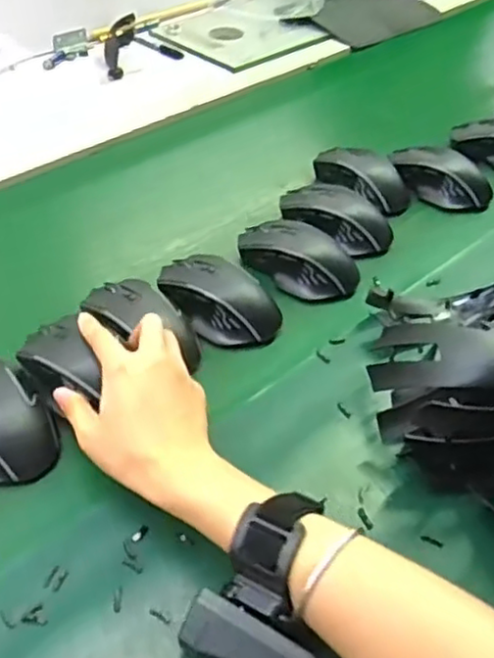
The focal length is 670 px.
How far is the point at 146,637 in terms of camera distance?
390mm

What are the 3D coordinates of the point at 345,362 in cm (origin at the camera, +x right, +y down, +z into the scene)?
(7.7, 2.6, 54.6)

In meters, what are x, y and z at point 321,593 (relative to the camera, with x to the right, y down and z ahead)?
(0.037, 0.133, 0.355)

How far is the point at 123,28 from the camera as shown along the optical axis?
98.3cm

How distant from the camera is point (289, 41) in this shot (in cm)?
101.6

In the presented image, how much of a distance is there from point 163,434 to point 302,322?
0.692 ft

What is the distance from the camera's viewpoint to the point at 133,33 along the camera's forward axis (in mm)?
1005

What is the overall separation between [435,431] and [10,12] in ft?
2.65

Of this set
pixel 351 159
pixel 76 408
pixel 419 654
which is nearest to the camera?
pixel 419 654

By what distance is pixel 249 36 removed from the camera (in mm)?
1025

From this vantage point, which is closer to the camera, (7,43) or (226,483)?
(226,483)

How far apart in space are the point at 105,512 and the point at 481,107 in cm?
75.3

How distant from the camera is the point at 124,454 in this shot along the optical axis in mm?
422

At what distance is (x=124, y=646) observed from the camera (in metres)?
0.39

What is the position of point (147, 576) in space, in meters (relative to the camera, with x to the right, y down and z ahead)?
(-0.061, 0.149, 0.415)

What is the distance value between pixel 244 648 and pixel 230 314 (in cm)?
26.5

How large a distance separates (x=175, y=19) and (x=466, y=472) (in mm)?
882

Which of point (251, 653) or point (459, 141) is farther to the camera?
point (459, 141)

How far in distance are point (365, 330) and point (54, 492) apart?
278 mm

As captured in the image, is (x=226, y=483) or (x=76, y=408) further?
(x=76, y=408)

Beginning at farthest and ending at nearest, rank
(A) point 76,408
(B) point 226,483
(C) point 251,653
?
(A) point 76,408 → (B) point 226,483 → (C) point 251,653

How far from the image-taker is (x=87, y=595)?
1.324 ft

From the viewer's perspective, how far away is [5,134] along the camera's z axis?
0.79m
